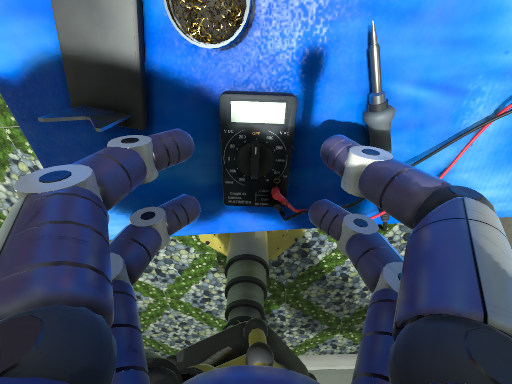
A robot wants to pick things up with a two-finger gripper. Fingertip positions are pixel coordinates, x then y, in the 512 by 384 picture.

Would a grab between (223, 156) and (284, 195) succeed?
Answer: No

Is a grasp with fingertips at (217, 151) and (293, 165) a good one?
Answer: Yes

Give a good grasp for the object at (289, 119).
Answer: [[217, 156], [294, 158]]

